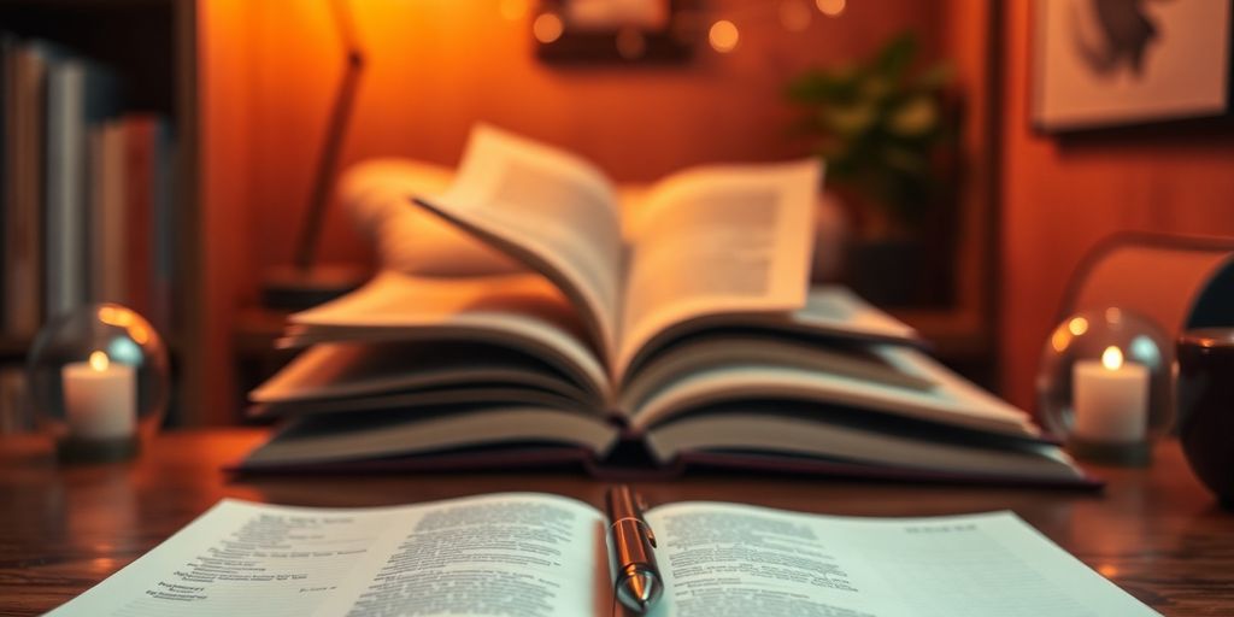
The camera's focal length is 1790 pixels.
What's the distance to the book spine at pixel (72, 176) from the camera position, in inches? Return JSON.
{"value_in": 61.4}

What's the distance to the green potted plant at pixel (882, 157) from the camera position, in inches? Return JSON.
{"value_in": 67.4}

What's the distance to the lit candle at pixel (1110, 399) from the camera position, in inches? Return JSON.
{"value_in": 37.0}

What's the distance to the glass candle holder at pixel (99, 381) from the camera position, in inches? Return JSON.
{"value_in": 37.1}

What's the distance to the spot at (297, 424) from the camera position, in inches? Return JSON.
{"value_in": 37.9}

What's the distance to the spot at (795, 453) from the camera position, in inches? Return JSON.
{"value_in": 36.2}

